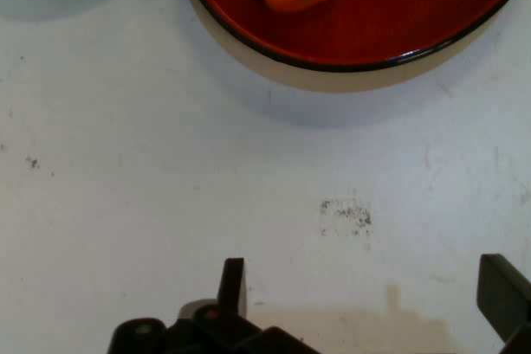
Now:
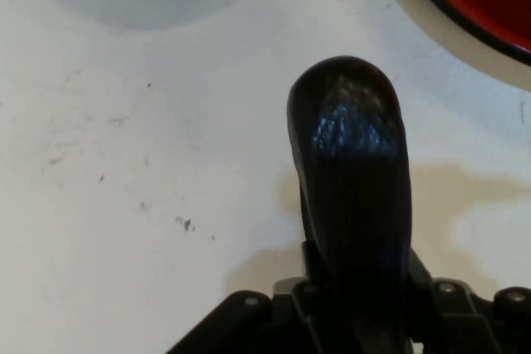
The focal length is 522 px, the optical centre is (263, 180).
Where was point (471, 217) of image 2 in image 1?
[231, 163]
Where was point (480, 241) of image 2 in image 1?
[235, 179]
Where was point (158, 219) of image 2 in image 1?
[10, 158]
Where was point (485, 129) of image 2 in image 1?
[245, 104]
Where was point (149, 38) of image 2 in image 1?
[28, 26]
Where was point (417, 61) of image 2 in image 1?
[207, 57]
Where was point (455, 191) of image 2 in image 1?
[223, 144]
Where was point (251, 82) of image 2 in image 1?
[96, 62]
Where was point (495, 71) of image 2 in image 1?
[253, 66]
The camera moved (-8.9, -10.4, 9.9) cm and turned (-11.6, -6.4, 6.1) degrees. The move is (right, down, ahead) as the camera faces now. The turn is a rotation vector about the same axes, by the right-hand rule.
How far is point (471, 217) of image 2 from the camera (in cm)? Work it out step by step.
Same point in image 1: (231, 163)
Lens distortion: small
Without the rotation = (231, 163) rotated by (11.6, 6.4, -6.1) degrees = (282, 56)
Shift in x = 282 − 471 = -189 px
Pixels from centre = 282 − 263 = 19 px
Depth = (focal length × move right − pixels from centre × move ahead) / shift = (522 × (-8.9) − 19 × 9.9) / (-189) = (-4645.8 − 188.1) / (-189) = -4833.9 / (-189) = 25.6 cm
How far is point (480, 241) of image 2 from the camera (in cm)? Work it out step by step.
Same point in image 1: (235, 179)
Lens distortion: small
Without the rotation = (235, 179) rotated by (11.6, 6.4, -6.1) degrees = (288, 72)
Shift in x = 288 − 480 = -192 px
Pixels from centre = 288 − 263 = 25 px
Depth = (focal length × move right − pixels from centre × move ahead) / shift = (522 × (-8.9) − 25 × 9.9) / (-192) = (-4645.8 − 247.5) / (-192) = -4893.3 / (-192) = 25.5 cm
